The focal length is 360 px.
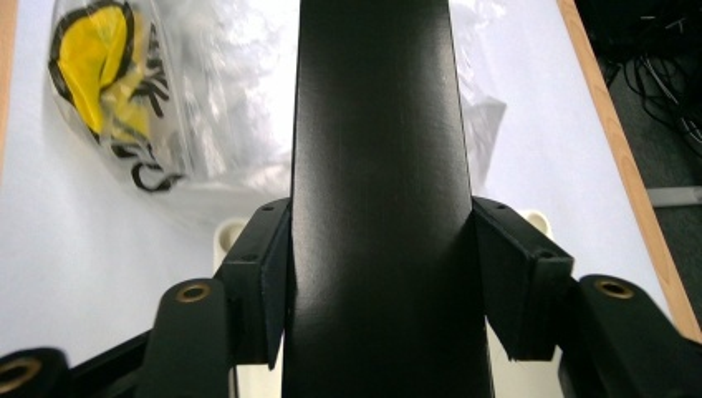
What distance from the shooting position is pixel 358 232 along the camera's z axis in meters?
0.09

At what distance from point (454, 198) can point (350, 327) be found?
1.60 inches

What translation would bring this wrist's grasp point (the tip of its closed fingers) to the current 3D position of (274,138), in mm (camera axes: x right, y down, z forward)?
(-66, -52, 159)

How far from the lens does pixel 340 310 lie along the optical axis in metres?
0.08

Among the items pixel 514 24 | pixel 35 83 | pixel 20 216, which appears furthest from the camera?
pixel 514 24

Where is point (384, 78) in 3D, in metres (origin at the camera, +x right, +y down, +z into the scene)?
(0.010, -0.034, 0.102)

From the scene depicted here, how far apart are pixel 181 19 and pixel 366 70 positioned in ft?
0.73

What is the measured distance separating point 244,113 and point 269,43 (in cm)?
6.9

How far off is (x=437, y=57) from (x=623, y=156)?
387 mm

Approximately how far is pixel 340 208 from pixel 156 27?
0.762 ft

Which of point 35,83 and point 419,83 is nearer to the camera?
point 419,83

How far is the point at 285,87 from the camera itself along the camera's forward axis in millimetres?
288

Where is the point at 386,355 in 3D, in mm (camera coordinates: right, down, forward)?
(8, 35, 81)

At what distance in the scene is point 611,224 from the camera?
353 millimetres

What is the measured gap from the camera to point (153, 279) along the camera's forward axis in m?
0.23

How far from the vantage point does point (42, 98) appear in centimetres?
24.1

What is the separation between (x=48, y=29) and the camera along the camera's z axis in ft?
0.83

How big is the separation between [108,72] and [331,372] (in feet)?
0.78

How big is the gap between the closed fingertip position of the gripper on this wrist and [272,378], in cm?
17.1

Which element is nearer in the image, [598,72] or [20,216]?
[20,216]

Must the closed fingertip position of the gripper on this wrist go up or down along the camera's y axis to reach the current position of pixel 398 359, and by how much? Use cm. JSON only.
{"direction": "down", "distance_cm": 2.9}

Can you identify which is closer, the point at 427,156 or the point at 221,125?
the point at 427,156

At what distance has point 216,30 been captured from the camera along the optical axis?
27.8cm

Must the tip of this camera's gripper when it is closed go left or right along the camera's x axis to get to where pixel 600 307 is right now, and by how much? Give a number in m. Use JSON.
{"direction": "right", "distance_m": 0.033}

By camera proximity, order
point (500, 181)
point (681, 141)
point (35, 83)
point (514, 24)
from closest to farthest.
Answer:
point (35, 83) → point (500, 181) → point (514, 24) → point (681, 141)

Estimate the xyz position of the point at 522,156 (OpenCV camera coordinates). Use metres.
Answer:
(0.165, -0.040, 0.344)

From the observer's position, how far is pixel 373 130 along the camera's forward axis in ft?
0.32
